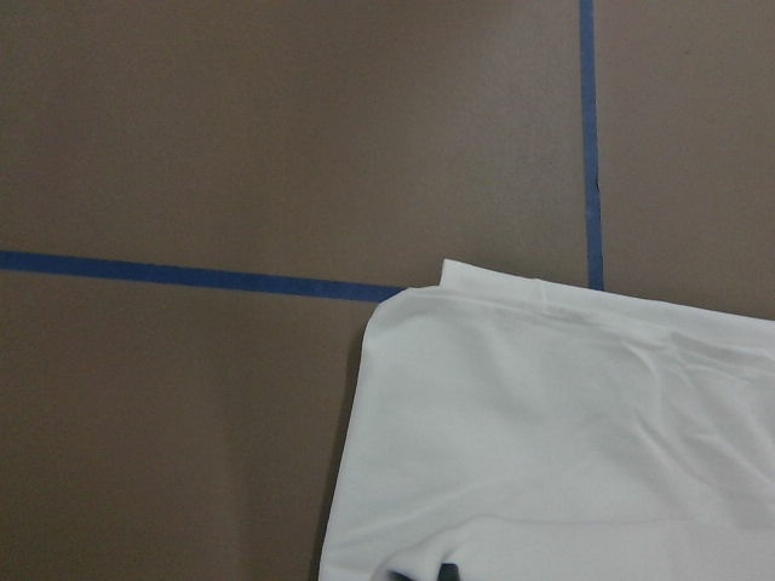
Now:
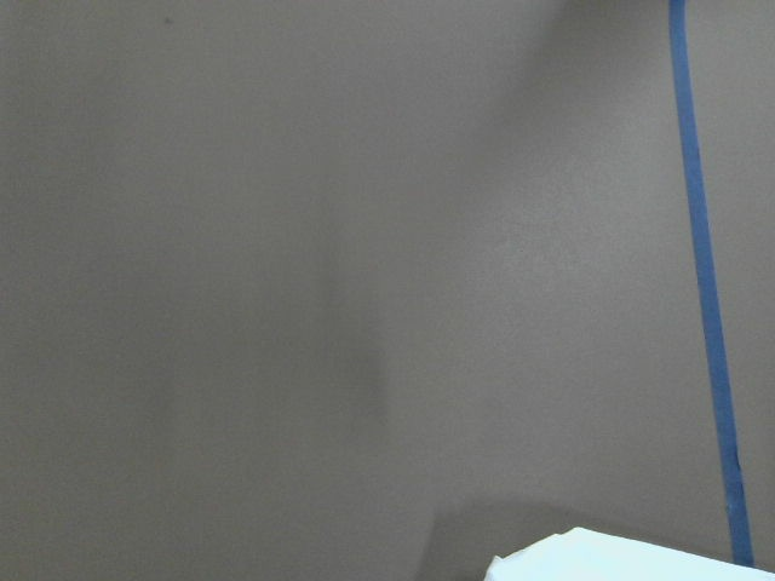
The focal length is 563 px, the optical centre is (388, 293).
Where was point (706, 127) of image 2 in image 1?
out of view
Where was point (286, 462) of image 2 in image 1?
[242, 189]
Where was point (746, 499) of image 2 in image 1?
[604, 245]
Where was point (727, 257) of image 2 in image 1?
[607, 70]
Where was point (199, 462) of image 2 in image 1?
[175, 184]
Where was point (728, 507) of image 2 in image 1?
[589, 249]
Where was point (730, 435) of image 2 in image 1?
[596, 199]
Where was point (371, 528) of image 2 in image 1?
[306, 239]
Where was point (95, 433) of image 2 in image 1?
[95, 158]
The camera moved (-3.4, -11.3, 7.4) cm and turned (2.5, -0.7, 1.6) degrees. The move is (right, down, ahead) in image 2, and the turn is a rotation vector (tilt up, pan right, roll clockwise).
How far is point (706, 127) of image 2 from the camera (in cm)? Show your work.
Match in image 1: out of view, so can't triangulate
Depth ≈ 31.1 cm
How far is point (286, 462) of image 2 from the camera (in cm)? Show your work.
Match in image 1: (242, 189)
Lens distortion: small
Corrected for the turn = (242, 189) rotated by (-2.5, 0.7, -1.6) degrees = (248, 218)
Shift in y = 218 − 462 = -244 px
Pixels from centre = 218 − 293 = -75 px
Depth = (focal length × move down − pixels from centre × move ahead) / shift = (563 × (-11.3) − (-75) × 7.4) / (-244) = (-6361.9 − (-555)) / (-244) = -5806.9 / (-244) = 23.8 cm
